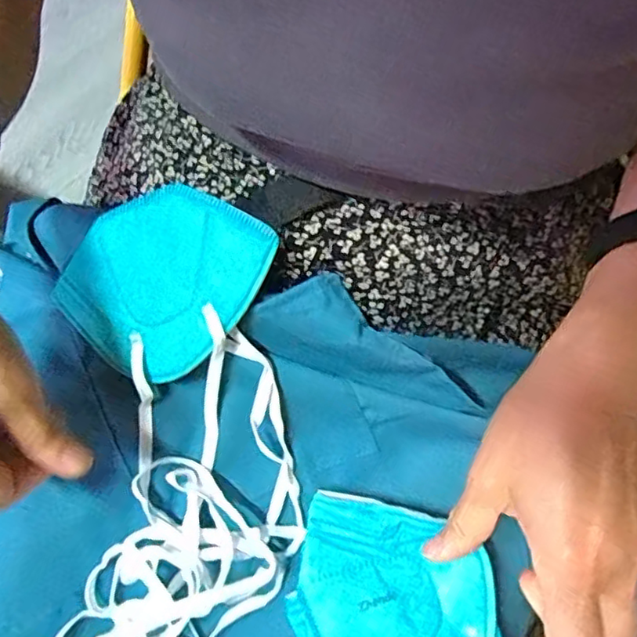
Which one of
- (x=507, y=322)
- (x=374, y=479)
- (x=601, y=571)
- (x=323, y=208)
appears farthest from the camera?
(x=507, y=322)

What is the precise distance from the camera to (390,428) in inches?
14.47

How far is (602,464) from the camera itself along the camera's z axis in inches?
10.78

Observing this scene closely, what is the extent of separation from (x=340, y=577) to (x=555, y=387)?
0.527 feet

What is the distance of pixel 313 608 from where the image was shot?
1.103 ft

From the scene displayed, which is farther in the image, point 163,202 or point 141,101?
point 141,101

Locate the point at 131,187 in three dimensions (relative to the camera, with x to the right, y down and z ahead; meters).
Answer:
(-0.127, -0.089, 0.393)

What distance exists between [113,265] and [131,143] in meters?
0.107

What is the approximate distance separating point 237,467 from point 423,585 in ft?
0.413

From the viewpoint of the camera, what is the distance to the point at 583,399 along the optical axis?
28.0 centimetres

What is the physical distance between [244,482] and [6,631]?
160 mm

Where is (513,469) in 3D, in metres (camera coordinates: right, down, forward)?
(0.089, 0.070, 0.286)

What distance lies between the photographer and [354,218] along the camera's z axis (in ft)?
1.102

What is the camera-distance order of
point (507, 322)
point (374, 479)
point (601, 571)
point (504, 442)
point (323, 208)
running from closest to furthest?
point (601, 571)
point (504, 442)
point (323, 208)
point (374, 479)
point (507, 322)

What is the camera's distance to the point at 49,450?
0.280 m

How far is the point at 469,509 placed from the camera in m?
0.311

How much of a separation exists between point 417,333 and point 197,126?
184 mm

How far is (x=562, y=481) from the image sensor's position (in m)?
0.273

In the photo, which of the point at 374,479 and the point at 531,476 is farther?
the point at 374,479

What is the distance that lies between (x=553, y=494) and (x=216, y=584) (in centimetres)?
18.9

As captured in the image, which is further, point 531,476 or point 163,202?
point 163,202

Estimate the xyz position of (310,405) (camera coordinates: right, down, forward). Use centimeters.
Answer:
(-0.6, 5.3, 36.5)

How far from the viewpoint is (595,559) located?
0.860 feet
